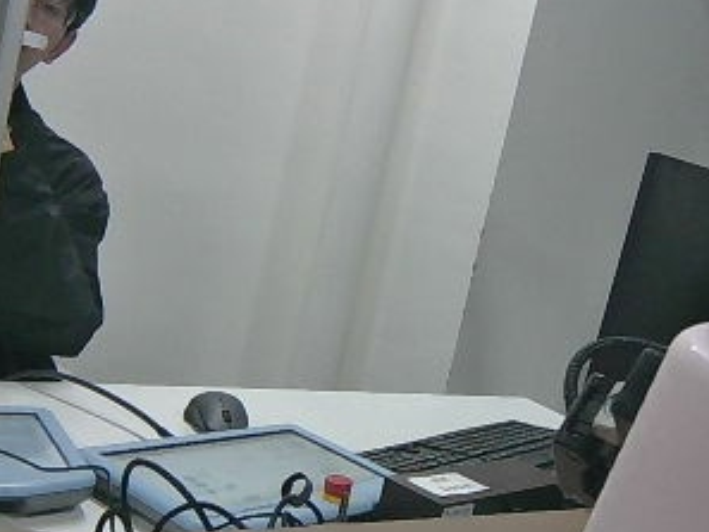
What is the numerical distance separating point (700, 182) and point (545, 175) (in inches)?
62.03

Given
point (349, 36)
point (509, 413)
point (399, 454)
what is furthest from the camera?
point (349, 36)

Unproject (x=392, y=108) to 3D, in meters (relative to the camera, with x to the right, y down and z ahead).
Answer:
(0.097, -0.398, 2.812)

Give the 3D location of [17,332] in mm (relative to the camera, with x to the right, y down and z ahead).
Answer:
(-411, 82, 1430)

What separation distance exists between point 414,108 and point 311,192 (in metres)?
0.398

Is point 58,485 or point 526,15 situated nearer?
point 58,485

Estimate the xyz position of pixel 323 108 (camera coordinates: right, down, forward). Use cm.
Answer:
(-8.1, -42.3, 301.2)

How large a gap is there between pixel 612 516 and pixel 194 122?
2.607 metres

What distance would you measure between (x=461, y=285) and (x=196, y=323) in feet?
2.608

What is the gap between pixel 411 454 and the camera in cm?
138.1

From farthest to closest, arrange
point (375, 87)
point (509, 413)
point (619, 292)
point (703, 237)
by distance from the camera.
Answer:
1. point (375, 87)
2. point (509, 413)
3. point (703, 237)
4. point (619, 292)

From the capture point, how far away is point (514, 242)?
2.652 m

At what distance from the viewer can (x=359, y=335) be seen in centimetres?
291.8

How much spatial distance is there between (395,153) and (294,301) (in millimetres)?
506

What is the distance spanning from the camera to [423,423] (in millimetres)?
1608

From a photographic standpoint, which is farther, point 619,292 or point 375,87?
point 375,87

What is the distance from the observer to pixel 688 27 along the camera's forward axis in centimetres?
280.3

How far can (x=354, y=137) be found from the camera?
2.810 m

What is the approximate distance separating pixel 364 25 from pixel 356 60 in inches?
7.14

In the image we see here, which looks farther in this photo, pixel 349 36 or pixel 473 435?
pixel 349 36

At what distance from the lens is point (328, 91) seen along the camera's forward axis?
3011mm

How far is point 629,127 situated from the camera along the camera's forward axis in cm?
277.4

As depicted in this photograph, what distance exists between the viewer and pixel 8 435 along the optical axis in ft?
3.743
